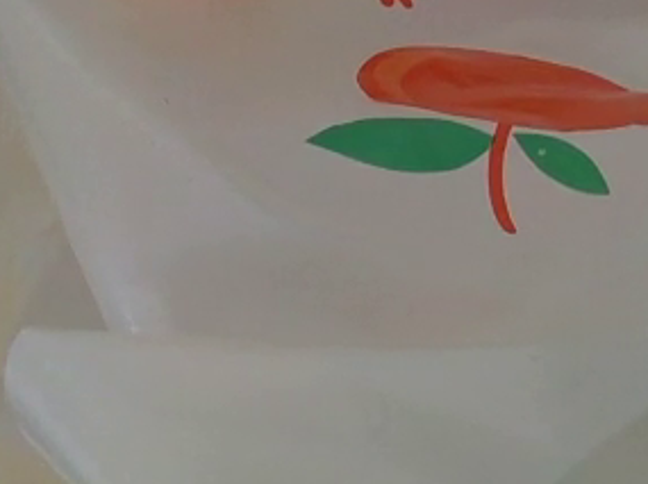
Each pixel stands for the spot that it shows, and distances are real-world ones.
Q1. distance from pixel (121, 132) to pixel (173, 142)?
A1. 0.8 cm

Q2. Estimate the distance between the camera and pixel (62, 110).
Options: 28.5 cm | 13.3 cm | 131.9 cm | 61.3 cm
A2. 13.3 cm

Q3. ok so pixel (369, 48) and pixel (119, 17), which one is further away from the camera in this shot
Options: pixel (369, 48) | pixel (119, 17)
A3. pixel (369, 48)

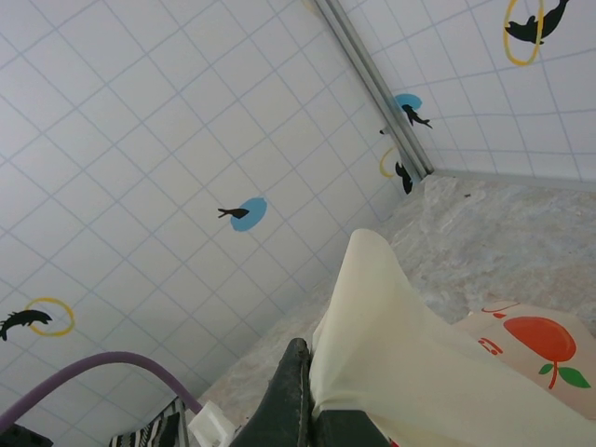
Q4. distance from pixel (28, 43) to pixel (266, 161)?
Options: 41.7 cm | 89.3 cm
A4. 41.7 cm

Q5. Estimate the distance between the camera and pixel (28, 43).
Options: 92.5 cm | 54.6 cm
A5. 54.6 cm

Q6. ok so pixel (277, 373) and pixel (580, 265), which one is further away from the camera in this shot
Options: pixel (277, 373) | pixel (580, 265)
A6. pixel (580, 265)

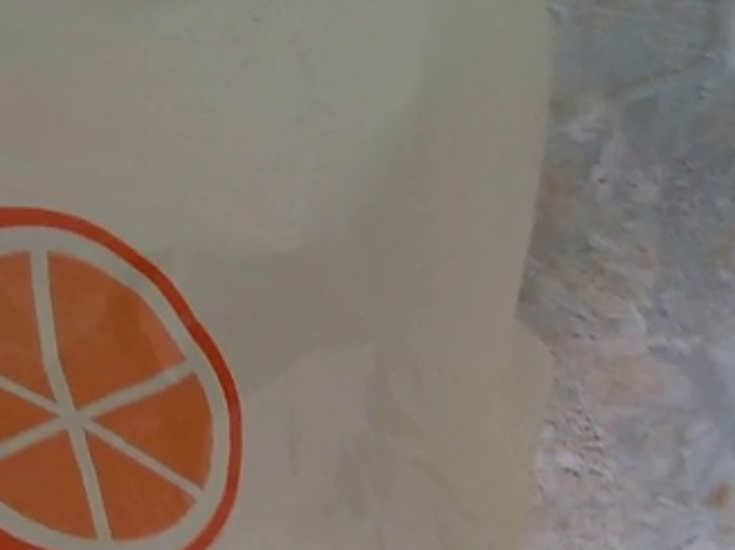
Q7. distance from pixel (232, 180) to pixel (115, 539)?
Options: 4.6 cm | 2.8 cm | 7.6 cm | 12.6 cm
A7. 7.6 cm

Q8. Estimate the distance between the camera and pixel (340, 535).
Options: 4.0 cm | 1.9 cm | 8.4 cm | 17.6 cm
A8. 17.6 cm

